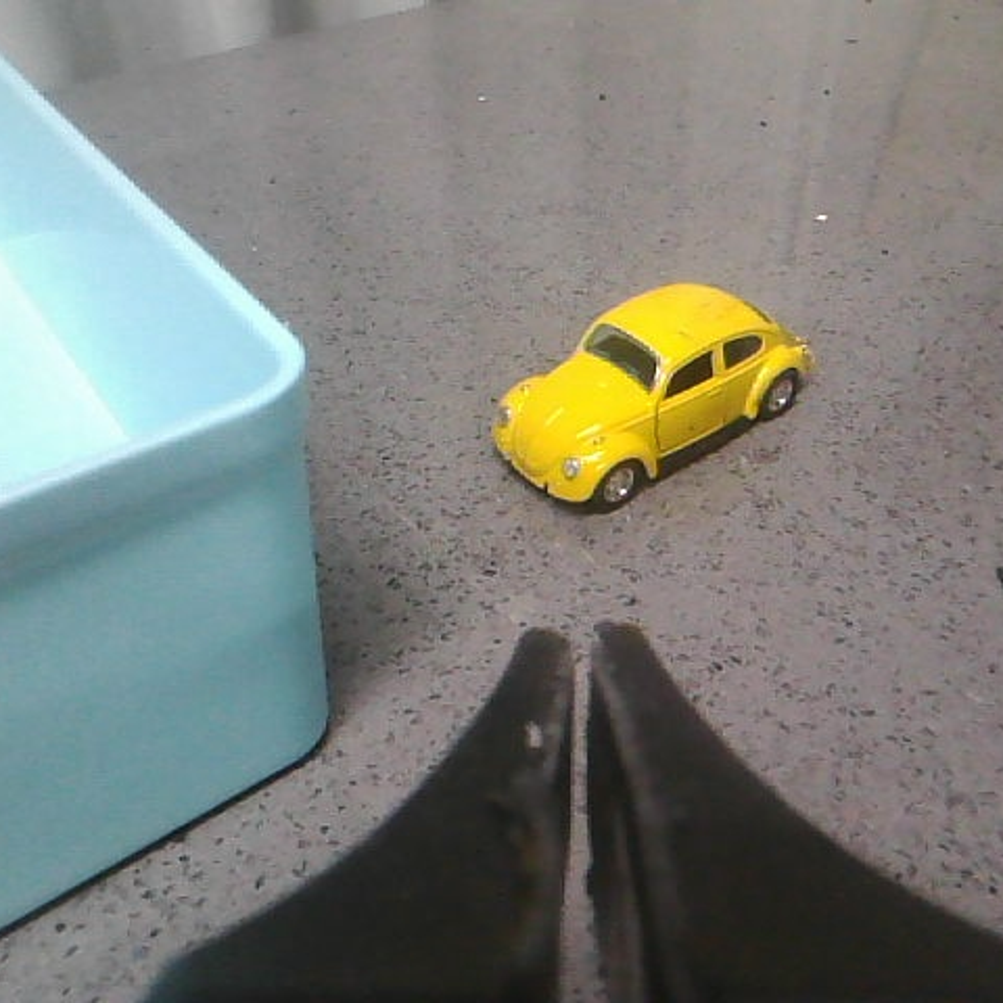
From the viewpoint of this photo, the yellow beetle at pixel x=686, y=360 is 0.297 m away.
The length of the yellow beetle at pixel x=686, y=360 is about 0.092 m.
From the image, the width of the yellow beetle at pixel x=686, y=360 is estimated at 0.046 m.
